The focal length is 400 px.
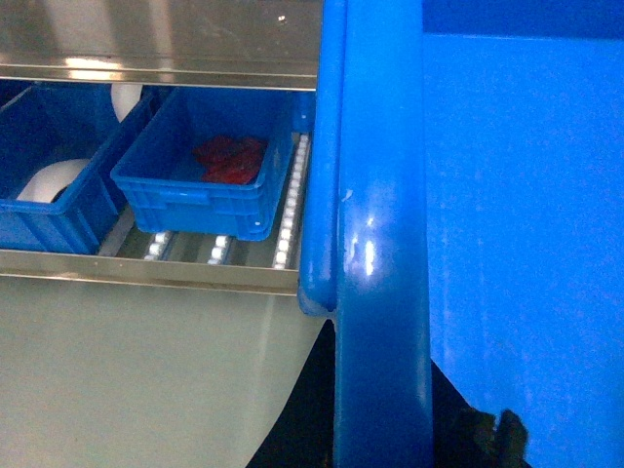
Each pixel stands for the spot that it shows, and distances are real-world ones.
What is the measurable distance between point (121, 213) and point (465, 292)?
88.5cm

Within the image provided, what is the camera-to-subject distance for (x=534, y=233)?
0.23m

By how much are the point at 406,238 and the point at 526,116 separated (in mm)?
235

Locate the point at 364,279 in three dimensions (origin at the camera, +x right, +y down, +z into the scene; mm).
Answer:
(7, 6, 66)

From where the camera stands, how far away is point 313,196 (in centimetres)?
7.8

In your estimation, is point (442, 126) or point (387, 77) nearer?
point (387, 77)

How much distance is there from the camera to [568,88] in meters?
0.26

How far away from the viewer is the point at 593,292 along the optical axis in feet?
0.74

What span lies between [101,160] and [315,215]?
90.5 centimetres

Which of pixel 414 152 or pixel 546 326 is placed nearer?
pixel 414 152

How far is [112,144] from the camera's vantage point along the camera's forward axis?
868 millimetres

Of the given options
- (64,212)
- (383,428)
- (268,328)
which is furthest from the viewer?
(268,328)

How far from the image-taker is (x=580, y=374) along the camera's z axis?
211 mm

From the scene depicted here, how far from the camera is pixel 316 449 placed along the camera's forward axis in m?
0.06

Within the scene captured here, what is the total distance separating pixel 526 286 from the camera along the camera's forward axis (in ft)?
0.74

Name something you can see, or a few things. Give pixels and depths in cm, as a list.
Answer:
- shelf [147, 268]: 82.7 cm

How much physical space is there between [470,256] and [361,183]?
0.18 metres

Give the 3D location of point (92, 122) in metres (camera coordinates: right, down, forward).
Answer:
(-0.622, -0.329, 1.065)
